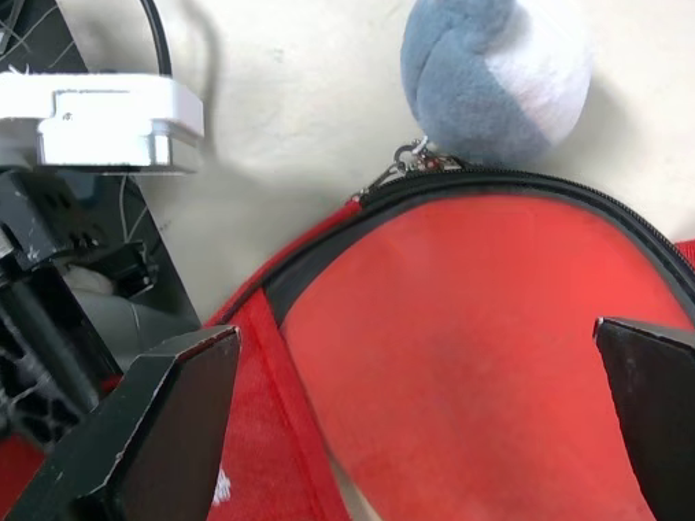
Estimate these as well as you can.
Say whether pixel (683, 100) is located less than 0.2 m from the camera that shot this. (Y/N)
N.
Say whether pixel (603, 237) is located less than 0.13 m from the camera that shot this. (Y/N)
N.
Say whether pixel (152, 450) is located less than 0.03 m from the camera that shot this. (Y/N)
N.
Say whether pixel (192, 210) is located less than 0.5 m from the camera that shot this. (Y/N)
Y.
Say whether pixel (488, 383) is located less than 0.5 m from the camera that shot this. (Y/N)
Y.
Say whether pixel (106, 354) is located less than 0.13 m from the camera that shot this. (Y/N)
N.
